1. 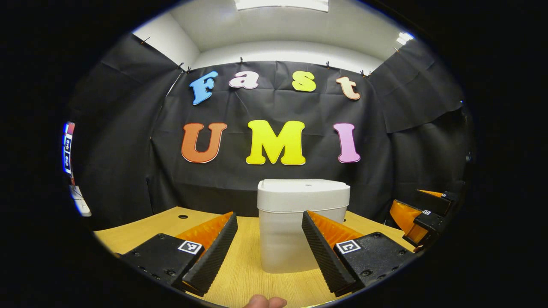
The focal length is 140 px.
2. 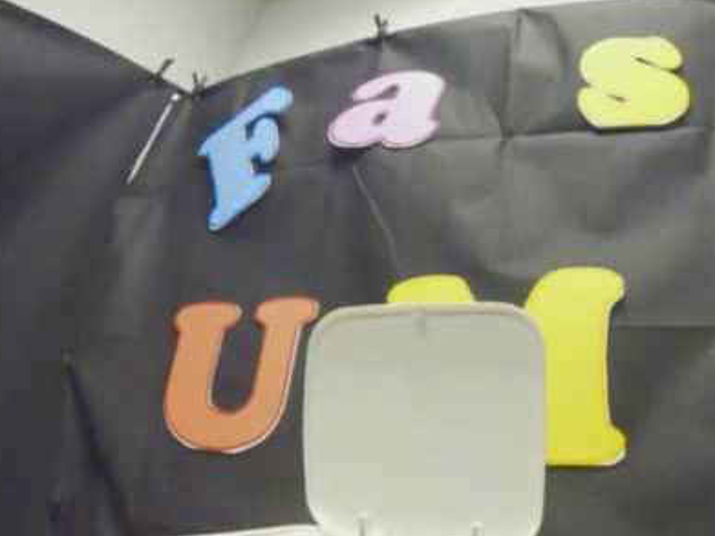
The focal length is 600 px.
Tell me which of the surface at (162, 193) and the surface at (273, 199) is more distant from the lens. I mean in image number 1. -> the surface at (162, 193)
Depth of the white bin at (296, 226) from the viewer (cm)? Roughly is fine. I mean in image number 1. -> around 21cm
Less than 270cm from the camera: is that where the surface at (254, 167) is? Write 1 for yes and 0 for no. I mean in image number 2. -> 1
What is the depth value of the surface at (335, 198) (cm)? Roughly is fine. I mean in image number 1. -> around 21cm
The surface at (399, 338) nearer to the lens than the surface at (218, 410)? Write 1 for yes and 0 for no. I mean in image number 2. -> 1
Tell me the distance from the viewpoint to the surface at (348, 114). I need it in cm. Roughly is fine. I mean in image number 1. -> around 81cm
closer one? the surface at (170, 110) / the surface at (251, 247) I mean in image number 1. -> the surface at (251, 247)
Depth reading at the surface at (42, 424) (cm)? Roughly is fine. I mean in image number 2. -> around 108cm
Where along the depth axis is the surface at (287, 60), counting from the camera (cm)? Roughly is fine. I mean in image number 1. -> around 90cm
